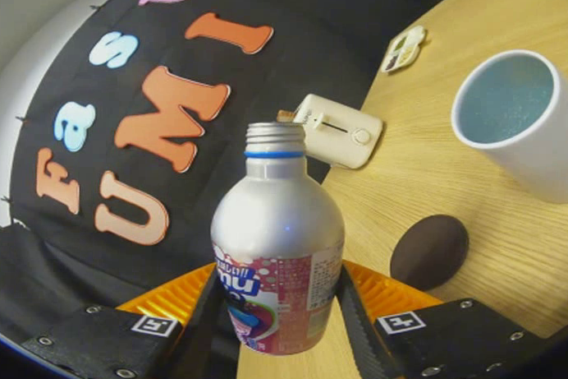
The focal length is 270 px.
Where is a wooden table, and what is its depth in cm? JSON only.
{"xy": [476, 234], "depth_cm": 16.3}
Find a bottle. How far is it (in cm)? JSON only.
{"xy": [277, 250], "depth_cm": 9.9}
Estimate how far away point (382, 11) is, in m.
0.651
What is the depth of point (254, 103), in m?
0.721
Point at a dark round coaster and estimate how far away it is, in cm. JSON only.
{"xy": [428, 250], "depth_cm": 21.1}
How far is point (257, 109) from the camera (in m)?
0.724
